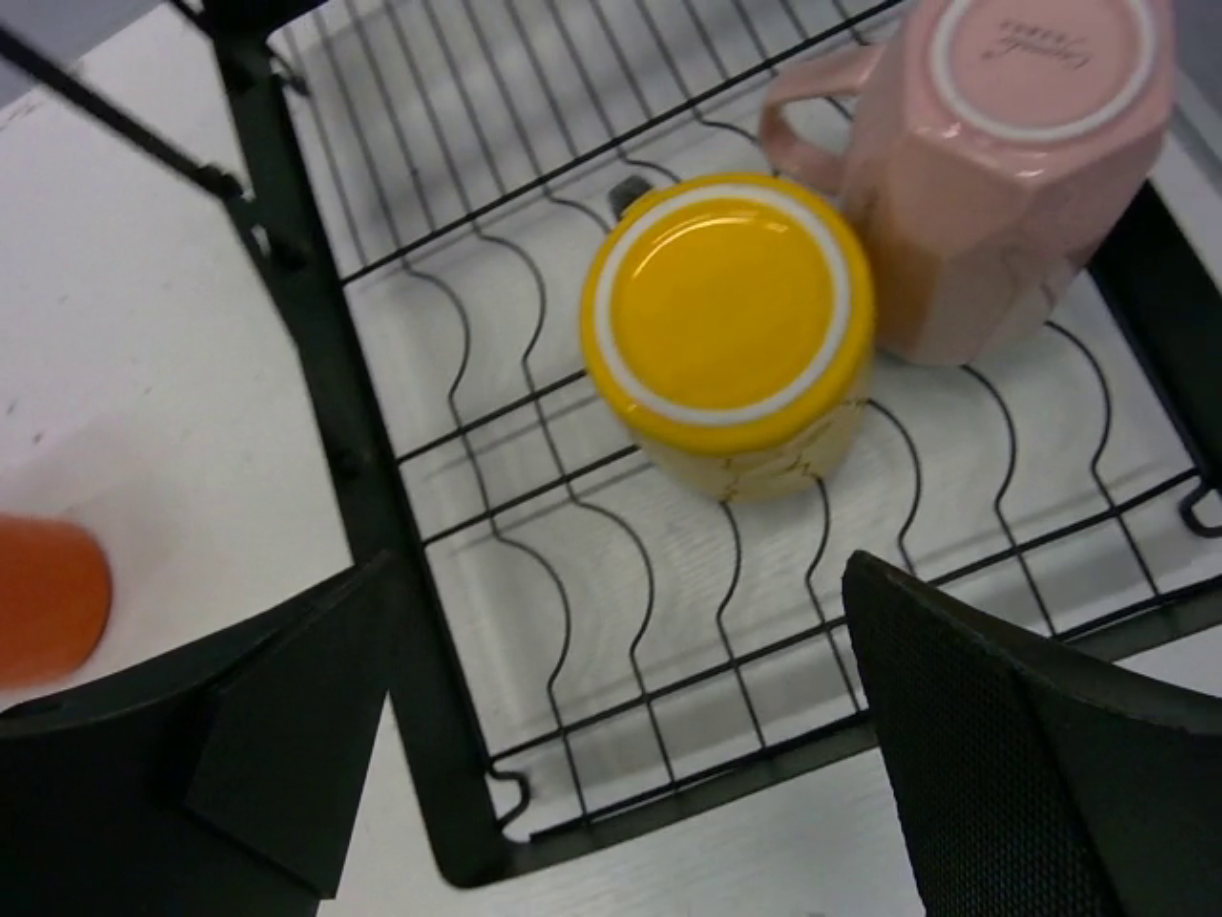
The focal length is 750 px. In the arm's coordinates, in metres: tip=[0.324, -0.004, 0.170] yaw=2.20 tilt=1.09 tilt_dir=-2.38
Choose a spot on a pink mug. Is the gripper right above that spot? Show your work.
Pink mug: pixel (993, 172)
Spot straight below the gripper: (717, 590)
Gap right in the picture ≈ 0.083 m
Gap up in the picture ≈ 0.090 m
Picture right, in the arm's axes = (cos(yaw), sin(yaw)) = (cos(2.20), sin(2.20)) = (-0.589, 0.808)
Picture up, in the arm's axes = (-sin(yaw), cos(yaw)) = (-0.808, -0.589)
Move = gap right × picture right + gap up × picture up = 0.083 × (-0.589, 0.808) + 0.090 × (-0.808, -0.589) = (-0.122, 0.014) m
New position = tip + move = (0.324, -0.004) + (-0.122, 0.014) = (0.202, 0.010) m
Distance to move = √((-0.122)² + 0.014²) = 0.123 m
Lined up (within 0.02 m)? 0.123 ≥ 0.02, so no
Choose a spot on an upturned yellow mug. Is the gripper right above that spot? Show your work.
Upturned yellow mug: pixel (726, 325)
Spot straight below the gripper: (717, 590)
Gap right in the picture ≈ 0.017 m
Gap up in the picture ≈ 0.066 m
Picture right, in the arm's axes = (cos(yaw), sin(yaw)) = (cos(2.20), sin(2.20)) = (-0.589, 0.808)
Picture up, in the arm's axes = (-sin(yaw), cos(yaw)) = (-0.808, -0.589)
Move = gap right × picture right + gap up × picture up = 0.017 × (-0.589, 0.808) + 0.066 × (-0.808, -0.589) = (-0.063, -0.025) m
New position = tip + move = (0.324, -0.004) + (-0.063, -0.025) = (0.261, -0.029) m
Distance to move = √((-0.063)² + (-0.025)²) = 0.068 m
Lined up (within 0.02 m)? 0.068 ≥ 0.02, so no
